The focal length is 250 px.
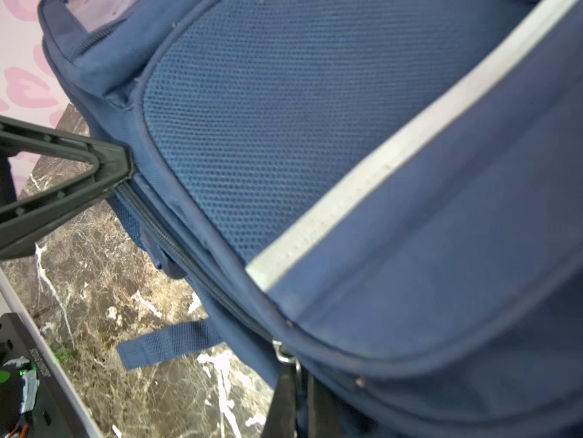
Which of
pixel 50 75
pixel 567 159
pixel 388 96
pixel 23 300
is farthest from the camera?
pixel 50 75

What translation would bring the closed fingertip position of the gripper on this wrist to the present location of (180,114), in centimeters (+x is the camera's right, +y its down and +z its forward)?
(-4.8, -9.1, 0.9)

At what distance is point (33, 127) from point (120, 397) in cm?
23.1

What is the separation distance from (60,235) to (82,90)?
0.919ft

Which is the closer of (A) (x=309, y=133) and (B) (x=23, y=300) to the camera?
(A) (x=309, y=133)

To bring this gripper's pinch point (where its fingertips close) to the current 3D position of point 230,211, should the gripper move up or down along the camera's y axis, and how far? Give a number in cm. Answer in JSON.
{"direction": "up", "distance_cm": 5.3}

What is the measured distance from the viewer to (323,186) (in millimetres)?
78

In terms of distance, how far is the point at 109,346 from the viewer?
0.830 ft

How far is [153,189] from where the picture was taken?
0.114 metres

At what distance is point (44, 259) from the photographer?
328mm

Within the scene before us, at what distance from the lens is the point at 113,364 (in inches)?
9.69

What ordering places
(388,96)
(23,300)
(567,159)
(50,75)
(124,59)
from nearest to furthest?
(567,159), (388,96), (124,59), (23,300), (50,75)

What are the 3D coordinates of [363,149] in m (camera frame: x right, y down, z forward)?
(0.024, -0.021, 0.079)

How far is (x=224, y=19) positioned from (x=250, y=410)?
231 mm

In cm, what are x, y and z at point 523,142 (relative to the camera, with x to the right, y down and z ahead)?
(6.7, -2.0, 6.8)

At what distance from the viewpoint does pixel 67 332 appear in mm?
281

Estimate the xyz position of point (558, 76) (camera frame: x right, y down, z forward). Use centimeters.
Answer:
(7.9, -3.9, 7.0)

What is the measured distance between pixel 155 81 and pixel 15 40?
488 mm

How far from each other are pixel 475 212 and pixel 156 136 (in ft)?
0.384

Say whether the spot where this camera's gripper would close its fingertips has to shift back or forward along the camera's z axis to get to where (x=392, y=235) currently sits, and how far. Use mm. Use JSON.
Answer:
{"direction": "back", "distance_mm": 28}

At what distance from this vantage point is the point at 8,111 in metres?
0.407

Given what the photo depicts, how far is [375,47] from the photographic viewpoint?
0.095 m

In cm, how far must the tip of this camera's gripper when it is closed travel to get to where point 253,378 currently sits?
11.8

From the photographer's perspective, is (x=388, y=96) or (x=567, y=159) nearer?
(x=567, y=159)

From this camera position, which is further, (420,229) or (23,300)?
(23,300)

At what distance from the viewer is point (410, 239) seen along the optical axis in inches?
2.58

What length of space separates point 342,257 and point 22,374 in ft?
1.236
